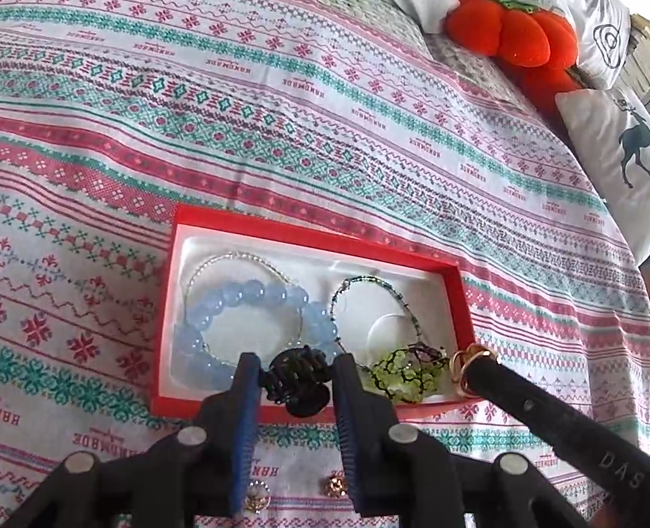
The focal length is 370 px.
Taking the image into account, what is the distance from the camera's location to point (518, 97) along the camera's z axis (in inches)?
25.58

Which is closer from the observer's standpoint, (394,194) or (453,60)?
(394,194)

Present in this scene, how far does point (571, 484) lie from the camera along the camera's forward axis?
0.260 m

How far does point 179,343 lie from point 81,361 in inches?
2.40

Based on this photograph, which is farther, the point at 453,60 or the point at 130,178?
the point at 453,60

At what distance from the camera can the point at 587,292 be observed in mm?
402

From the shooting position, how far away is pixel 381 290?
0.215m

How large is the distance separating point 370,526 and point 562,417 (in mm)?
133

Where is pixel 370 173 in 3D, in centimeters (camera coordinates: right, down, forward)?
(3.8, -7.4, 29.8)

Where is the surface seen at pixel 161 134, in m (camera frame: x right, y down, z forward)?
(-0.108, -0.088, 0.222)

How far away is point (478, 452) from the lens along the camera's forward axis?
237 millimetres

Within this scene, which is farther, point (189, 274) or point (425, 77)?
point (425, 77)

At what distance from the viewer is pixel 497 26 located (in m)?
0.570

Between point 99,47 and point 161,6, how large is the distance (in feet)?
0.280

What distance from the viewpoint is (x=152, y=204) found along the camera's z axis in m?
0.207

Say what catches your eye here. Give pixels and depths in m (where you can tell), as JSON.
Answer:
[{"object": "thin dark bead bracelet", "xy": [371, 288]}, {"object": "green bead bracelet", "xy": [407, 376]}, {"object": "red jewelry box", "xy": [310, 239], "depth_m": 0.194}, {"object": "blue bead bracelet", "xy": [250, 309]}]

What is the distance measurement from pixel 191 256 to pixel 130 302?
4.9 centimetres

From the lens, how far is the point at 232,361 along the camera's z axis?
15.7 cm
